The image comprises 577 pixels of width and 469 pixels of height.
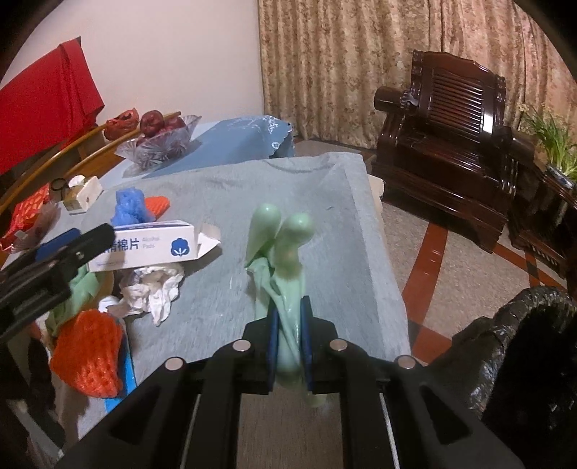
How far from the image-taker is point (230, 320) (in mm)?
166

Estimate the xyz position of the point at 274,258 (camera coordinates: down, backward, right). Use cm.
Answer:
(0.8, -13.3, -0.8)

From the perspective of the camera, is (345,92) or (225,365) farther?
(345,92)

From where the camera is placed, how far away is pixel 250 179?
0.313m

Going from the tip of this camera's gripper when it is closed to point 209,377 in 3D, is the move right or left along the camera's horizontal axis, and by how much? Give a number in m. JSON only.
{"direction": "left", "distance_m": 0.026}

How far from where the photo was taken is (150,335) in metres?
0.155

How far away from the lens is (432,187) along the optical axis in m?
0.894

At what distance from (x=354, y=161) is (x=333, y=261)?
177 mm

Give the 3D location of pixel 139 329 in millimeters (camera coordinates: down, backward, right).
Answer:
(77, -159, -136)

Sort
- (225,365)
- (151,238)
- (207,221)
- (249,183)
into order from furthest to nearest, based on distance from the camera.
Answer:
1. (249,183)
2. (207,221)
3. (151,238)
4. (225,365)

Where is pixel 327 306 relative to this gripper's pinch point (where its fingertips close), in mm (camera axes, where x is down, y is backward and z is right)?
(10, -33, 29)

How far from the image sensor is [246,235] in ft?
0.779

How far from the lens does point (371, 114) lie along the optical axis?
5.227 ft

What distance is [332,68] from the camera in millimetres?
1479

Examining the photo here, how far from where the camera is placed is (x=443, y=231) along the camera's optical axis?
37.14 inches

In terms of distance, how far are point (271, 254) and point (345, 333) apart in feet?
0.242

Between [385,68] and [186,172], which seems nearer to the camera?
[186,172]

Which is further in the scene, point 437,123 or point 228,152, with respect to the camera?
point 437,123

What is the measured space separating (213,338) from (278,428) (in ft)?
0.274

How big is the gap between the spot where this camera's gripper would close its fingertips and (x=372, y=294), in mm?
60

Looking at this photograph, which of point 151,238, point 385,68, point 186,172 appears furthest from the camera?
point 385,68

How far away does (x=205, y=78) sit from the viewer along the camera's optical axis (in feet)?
4.753

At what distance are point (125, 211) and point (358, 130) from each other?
2046mm

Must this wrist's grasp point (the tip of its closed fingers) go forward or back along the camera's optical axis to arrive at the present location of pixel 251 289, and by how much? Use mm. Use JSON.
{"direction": "forward", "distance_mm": 57}

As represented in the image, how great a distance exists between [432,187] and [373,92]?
3.783 ft

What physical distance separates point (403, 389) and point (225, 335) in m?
0.137

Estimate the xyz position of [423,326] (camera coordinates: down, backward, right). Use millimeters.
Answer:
(276, -626, 463)
